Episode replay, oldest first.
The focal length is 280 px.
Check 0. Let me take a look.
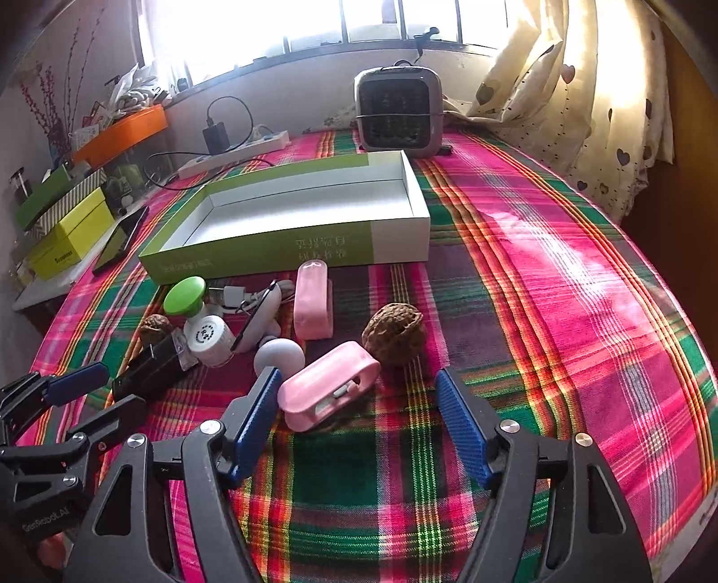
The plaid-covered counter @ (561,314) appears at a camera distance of 0.139 m.
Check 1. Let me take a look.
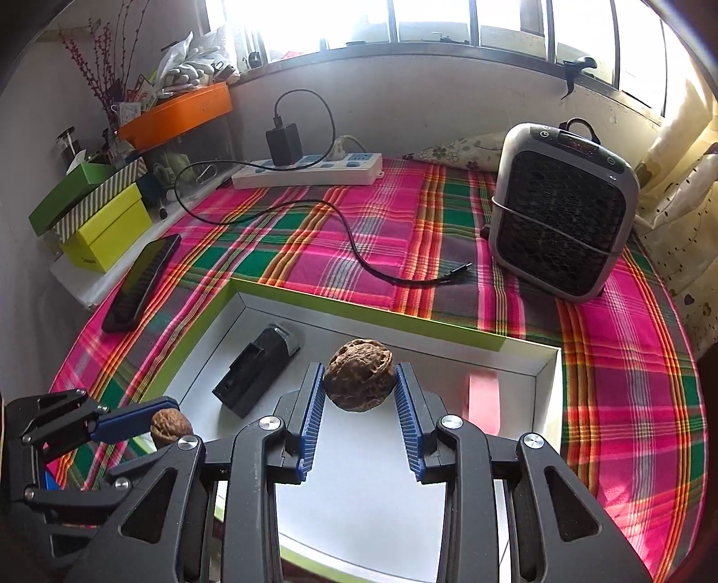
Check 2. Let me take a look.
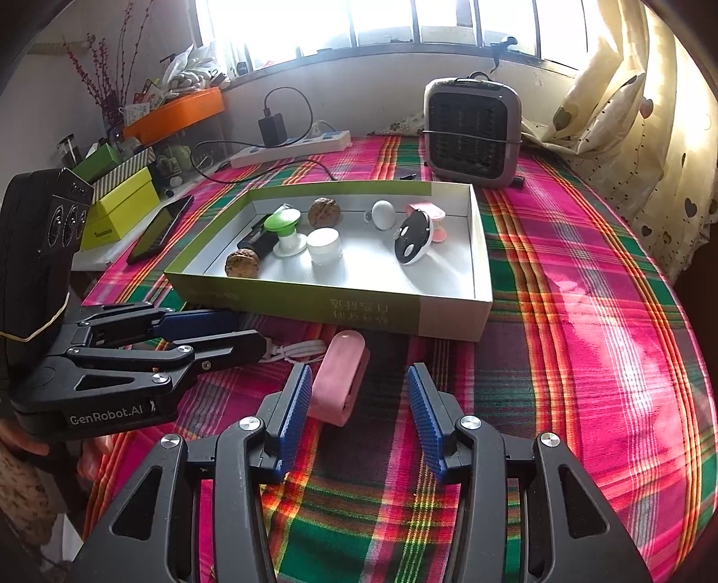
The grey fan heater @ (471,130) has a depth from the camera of 0.245 m.
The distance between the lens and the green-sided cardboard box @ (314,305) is 0.163 m.
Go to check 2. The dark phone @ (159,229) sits 0.324 m from the camera.
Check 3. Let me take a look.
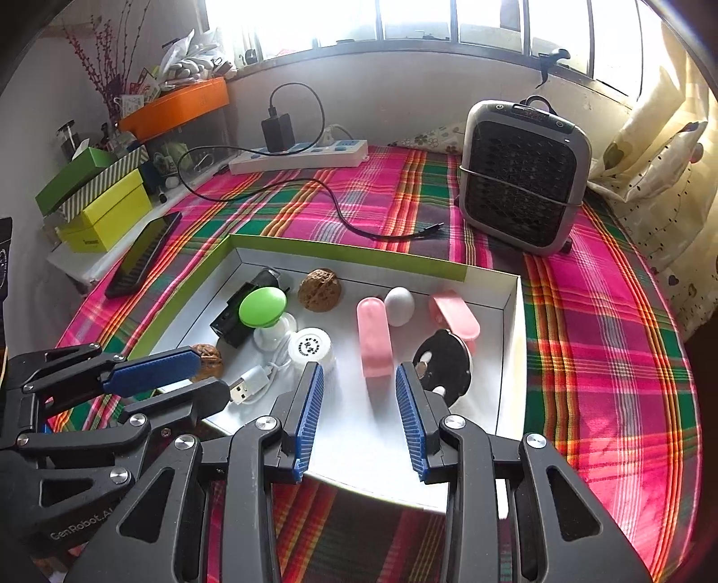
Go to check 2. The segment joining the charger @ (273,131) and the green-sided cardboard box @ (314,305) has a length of 0.469 m.
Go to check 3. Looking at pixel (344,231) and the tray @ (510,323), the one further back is pixel (344,231).
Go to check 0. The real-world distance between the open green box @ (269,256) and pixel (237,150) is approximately 0.423 m.
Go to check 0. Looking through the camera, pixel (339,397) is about 0.118 m away.
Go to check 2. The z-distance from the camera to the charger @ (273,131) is 0.456 m.
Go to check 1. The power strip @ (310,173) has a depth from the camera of 0.372 m.
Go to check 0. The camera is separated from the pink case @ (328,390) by 0.107 m.
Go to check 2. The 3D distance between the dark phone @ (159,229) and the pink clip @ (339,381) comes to 0.376 m.
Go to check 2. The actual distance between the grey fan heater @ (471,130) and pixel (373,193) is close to 0.142 m.
